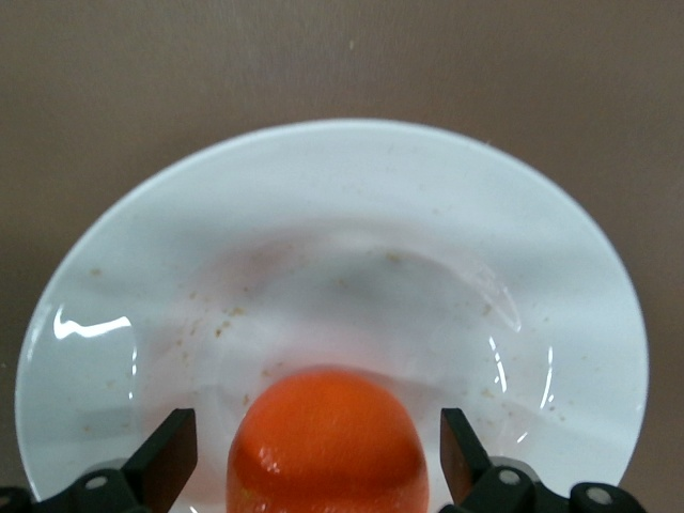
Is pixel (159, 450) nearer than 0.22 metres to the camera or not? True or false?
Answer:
true
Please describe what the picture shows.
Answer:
A glossy, rounded orange object is seen between two dark gripper jaws over a white dish dotted with small crumbs, which rests on a brown surface.
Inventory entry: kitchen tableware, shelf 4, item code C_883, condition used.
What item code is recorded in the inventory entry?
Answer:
The recorded item code is C_883.
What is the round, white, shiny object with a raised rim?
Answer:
A dish, such as a plate or shallow bowl.
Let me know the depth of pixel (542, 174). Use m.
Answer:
0.160 metres
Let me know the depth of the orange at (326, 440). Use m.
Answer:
0.130 metres
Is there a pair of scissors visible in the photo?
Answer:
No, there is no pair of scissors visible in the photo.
